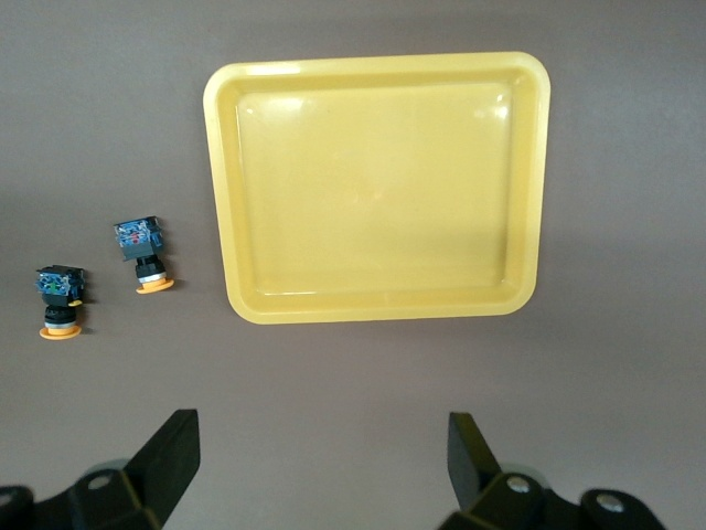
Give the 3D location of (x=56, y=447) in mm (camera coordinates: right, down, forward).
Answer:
(-387, 234, 547)

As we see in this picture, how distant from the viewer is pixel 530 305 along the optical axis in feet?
1.616

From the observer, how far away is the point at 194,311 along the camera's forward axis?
0.497 meters

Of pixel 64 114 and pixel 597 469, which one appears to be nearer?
pixel 64 114

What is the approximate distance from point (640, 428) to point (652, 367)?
0.087m

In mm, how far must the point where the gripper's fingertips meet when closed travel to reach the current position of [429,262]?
336

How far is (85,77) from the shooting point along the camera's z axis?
0.428 m

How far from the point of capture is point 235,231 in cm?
44.7

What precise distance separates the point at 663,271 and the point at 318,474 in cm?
48.6

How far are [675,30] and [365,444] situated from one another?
22.16 inches

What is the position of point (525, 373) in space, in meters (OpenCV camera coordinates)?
(0.206, 0.130, 0.516)

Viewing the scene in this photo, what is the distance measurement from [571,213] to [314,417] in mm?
385

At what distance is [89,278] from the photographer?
0.486 metres

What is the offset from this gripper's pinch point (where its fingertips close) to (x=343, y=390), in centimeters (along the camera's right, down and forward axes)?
(-0.4, 9.2, 35.9)

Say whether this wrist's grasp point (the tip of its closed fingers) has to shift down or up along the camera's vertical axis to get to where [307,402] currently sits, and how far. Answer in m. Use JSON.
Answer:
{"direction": "down", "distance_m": 0.108}

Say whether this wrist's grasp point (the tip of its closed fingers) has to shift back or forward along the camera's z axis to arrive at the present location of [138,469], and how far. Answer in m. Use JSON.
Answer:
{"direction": "back", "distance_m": 0.050}

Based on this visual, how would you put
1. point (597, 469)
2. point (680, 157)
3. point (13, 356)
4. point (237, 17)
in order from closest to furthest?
point (237, 17)
point (680, 157)
point (13, 356)
point (597, 469)

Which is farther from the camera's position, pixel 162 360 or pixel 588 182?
pixel 162 360

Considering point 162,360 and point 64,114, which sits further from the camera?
point 162,360

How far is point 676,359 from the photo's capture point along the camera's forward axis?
0.510 meters

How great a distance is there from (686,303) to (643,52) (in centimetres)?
28.2

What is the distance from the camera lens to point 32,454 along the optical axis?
1.802 feet

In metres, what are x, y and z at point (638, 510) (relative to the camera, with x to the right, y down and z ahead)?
(0.063, 0.054, 0.094)

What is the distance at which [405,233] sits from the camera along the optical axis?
47.1 cm

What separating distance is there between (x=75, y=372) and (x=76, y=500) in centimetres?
50.8

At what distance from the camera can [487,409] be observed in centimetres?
52.9

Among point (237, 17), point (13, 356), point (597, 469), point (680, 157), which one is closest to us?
point (237, 17)
